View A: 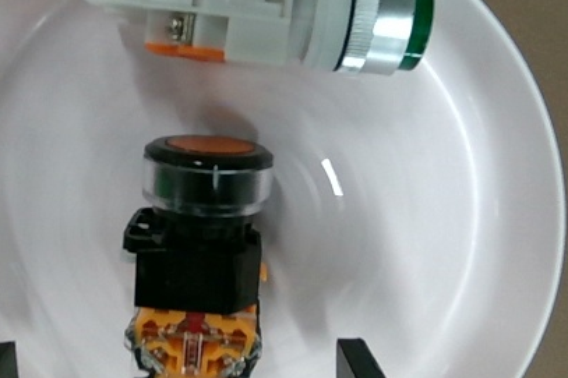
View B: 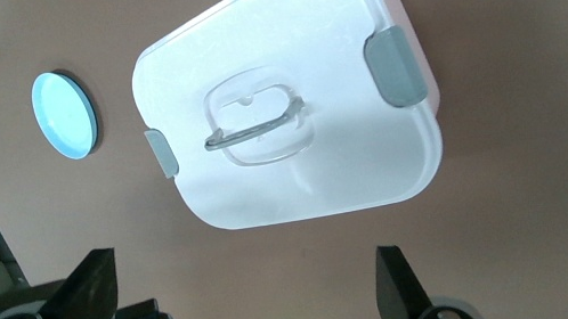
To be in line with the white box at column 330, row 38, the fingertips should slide 6.1 cm right.
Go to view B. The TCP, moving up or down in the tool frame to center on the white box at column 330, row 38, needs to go 8.3 cm up.
